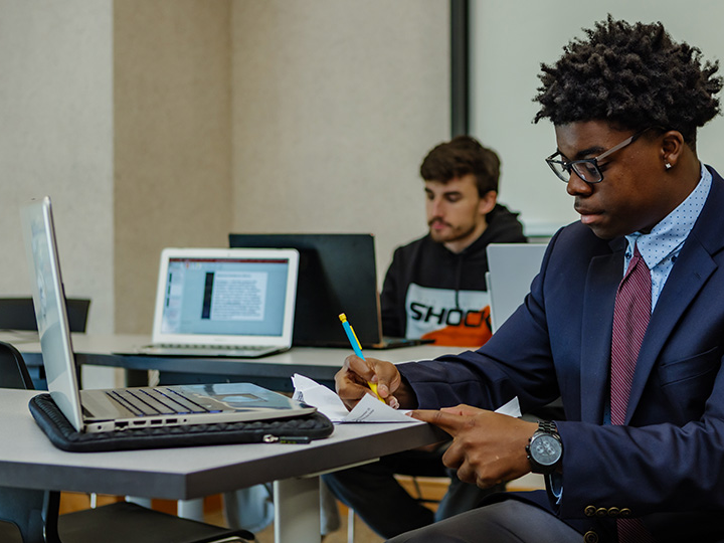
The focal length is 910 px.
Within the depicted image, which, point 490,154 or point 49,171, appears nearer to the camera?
point 490,154

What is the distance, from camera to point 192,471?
88cm

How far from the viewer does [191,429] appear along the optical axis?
1.03 metres

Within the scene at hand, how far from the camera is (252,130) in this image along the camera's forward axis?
4207 mm

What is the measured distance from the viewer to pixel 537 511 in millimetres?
1369

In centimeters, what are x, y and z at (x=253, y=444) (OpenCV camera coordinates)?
(-12, 19, 103)

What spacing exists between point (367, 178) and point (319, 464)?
9.74 feet

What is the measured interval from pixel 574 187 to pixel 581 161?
0.04m

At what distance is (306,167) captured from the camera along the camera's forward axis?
406 centimetres

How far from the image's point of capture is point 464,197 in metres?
2.92

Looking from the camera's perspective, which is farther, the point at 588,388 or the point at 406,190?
the point at 406,190

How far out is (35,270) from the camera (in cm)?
118

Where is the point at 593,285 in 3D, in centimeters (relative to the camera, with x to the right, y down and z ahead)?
(37, 2, 144)

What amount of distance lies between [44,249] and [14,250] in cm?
297

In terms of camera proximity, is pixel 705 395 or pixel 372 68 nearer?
pixel 705 395

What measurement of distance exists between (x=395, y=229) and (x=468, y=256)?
0.91 metres

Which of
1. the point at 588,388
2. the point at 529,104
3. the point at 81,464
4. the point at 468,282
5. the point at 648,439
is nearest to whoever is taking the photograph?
the point at 81,464

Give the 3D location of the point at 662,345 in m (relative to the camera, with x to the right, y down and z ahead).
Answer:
(0.42, 0.10, 1.26)

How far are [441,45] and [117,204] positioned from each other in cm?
145

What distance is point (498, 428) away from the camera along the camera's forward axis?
1107 millimetres

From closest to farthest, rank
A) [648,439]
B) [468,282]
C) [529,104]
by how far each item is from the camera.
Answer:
[648,439]
[468,282]
[529,104]

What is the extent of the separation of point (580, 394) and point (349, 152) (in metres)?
2.67

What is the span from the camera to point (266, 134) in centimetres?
417
